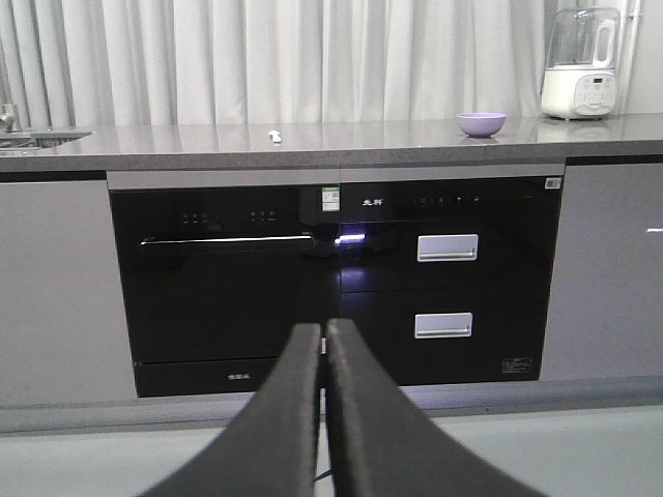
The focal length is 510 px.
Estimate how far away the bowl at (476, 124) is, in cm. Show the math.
Physical span ≈ 11.5 cm
Edges: (458, 124), (502, 124)
Span in the image = 502 − 458 = 44 px
Depth = focal length × physical span ÷ span in the image = 510 × 11.5 ÷ 44 = 133.3 cm
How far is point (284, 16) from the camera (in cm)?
178.6
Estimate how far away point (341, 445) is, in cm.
9.3
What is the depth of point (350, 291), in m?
1.415
